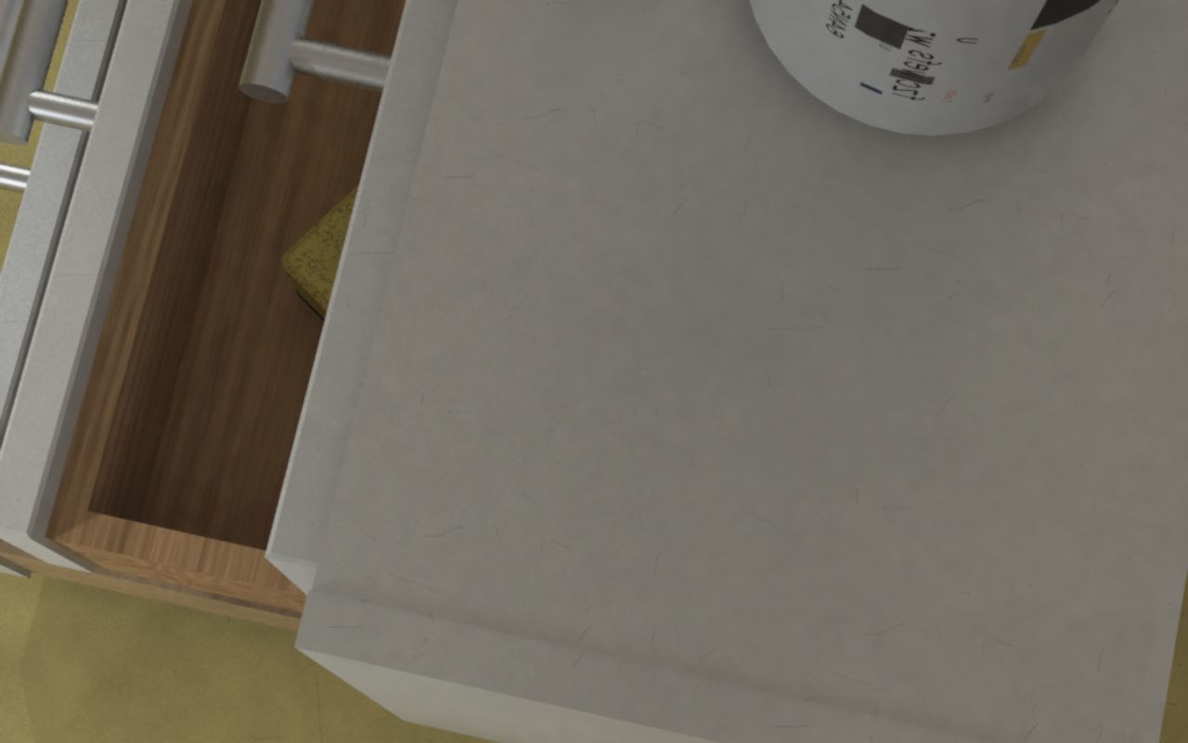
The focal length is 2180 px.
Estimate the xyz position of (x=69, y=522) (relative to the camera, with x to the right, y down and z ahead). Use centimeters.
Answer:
(-12.1, 3.5, 50.4)

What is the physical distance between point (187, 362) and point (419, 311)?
17.8 cm

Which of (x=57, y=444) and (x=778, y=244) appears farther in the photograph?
(x=57, y=444)

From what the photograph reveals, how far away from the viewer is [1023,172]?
1.351 ft

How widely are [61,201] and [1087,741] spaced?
32.8 cm

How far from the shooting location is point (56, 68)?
0.684 metres

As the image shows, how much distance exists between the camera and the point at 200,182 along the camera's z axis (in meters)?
0.545

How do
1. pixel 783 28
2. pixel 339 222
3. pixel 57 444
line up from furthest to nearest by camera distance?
pixel 339 222 > pixel 57 444 > pixel 783 28

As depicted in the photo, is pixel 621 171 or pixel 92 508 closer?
pixel 621 171

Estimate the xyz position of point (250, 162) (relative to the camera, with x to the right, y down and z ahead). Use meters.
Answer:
(-0.091, -0.056, 0.579)

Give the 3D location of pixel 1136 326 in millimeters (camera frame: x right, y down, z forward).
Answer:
(101, -8, 406)

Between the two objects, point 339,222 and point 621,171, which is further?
point 339,222

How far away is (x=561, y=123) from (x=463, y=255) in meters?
0.032

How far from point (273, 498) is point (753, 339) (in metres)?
0.195

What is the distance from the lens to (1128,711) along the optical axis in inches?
15.40

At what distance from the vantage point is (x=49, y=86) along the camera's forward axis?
683 millimetres

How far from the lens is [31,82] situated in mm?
544

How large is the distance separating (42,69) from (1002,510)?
27.9 cm

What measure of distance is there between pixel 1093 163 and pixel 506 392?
11.9 cm

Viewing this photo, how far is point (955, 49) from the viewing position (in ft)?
1.191

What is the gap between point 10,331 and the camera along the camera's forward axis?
1.918 ft

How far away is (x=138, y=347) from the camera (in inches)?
20.44

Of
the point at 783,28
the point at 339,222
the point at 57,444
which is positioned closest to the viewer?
the point at 783,28
